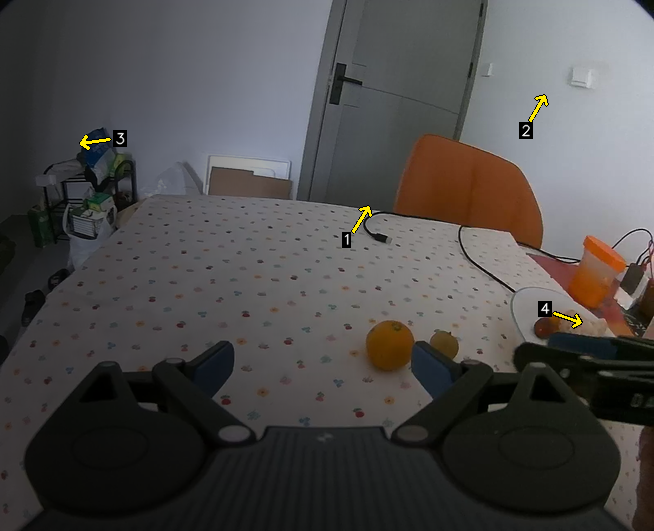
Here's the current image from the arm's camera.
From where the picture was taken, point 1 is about 1783 millimetres away.
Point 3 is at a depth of 1298 millimetres.
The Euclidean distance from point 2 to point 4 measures 1201 millimetres.
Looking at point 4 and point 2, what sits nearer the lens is point 4.
